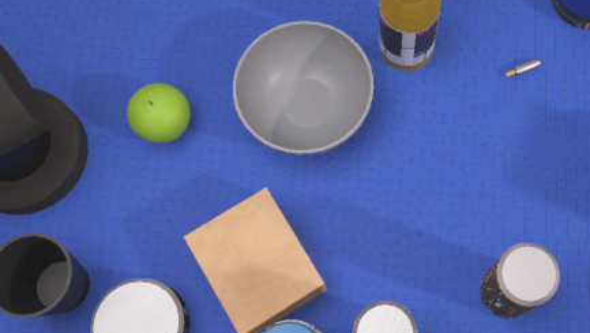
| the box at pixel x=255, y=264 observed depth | 80 centimetres |
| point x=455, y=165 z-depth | 86 centimetres |
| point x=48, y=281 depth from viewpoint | 86 centimetres |
